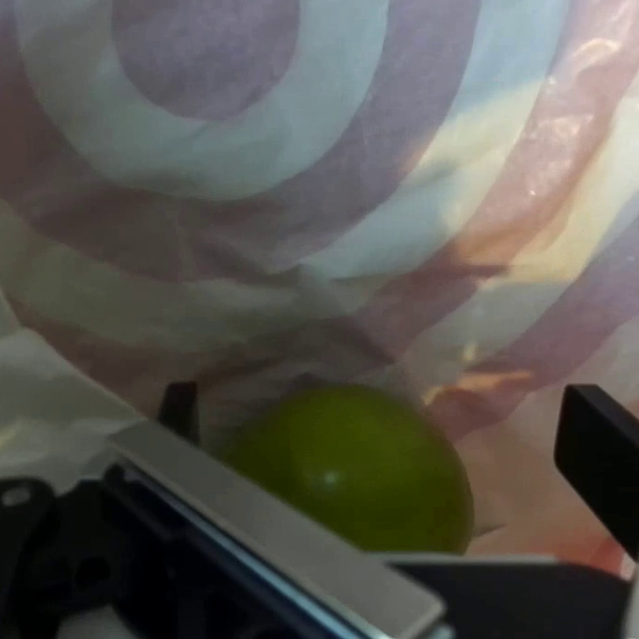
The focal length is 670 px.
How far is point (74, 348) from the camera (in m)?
0.19
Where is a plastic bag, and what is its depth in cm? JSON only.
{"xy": [400, 183], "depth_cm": 17.8}
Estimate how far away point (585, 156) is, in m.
0.18
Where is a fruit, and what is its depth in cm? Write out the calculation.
Location: (343, 452)
Edge pixels: (273, 407), (470, 530)
Size in pixels = sqrt((470 - 273)**2 + (530 - 407)**2) = 232 px
True size ~ 6.1 cm
Depth = focal length * true size / size in pixels = 670 * 6.1 / 232 = 17.6 cm
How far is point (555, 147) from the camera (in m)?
0.18
